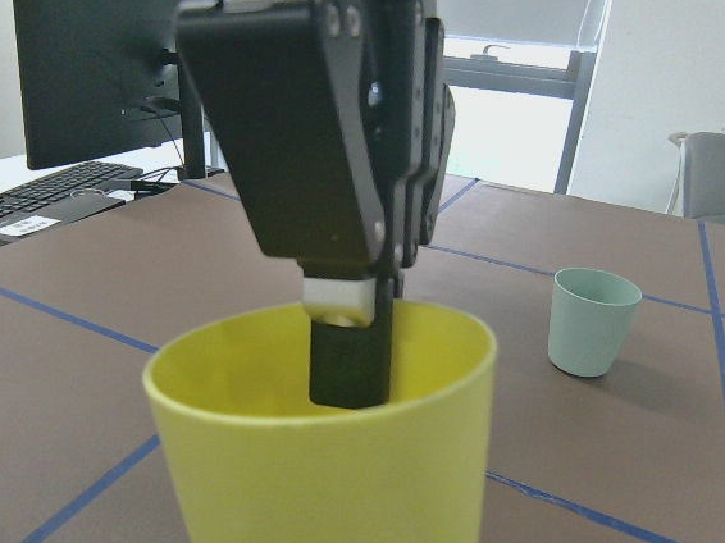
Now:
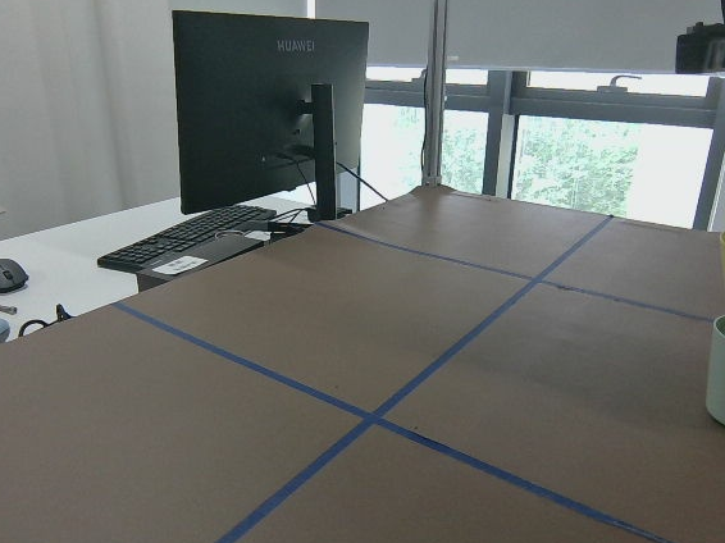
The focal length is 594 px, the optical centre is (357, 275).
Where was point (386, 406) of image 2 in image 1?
hidden
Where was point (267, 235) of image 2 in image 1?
[130, 194]
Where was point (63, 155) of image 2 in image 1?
out of view
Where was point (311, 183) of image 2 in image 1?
[178, 140]
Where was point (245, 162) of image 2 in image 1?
[101, 113]
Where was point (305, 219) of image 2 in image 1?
[174, 178]
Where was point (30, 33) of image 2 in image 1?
out of view
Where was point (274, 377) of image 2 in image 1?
[128, 342]
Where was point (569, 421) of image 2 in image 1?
hidden
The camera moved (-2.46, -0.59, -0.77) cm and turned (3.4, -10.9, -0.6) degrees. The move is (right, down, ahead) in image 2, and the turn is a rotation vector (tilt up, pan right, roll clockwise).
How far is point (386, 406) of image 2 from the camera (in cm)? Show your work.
In image 1: hidden, so can't triangulate
Estimated depth ≈ 54.4 cm
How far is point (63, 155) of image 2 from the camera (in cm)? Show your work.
In image 1: out of view, so can't triangulate
Estimated depth ≈ 249.3 cm
